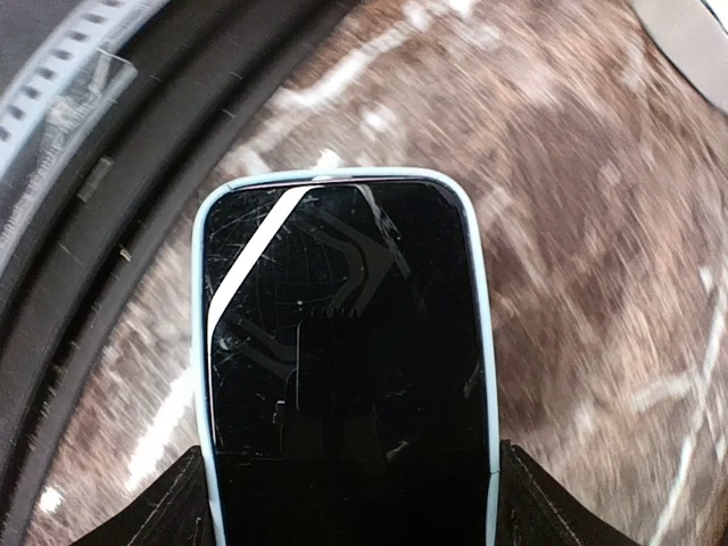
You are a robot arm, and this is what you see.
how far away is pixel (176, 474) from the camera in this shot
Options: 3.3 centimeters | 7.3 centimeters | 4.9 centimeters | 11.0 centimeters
7.3 centimeters
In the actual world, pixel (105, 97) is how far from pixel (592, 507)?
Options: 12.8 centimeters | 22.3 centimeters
22.3 centimeters
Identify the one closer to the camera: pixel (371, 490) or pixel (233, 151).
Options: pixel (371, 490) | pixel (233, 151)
pixel (371, 490)
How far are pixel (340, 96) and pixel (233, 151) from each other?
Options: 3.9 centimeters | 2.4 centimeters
3.9 centimeters
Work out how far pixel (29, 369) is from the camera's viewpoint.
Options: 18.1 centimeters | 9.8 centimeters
9.8 centimeters
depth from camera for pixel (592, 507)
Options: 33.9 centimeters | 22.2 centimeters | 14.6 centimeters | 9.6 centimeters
9.6 centimeters
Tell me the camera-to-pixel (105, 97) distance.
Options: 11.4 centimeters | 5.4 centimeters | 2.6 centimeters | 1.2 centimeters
11.4 centimeters
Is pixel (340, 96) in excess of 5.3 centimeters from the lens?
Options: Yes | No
Yes
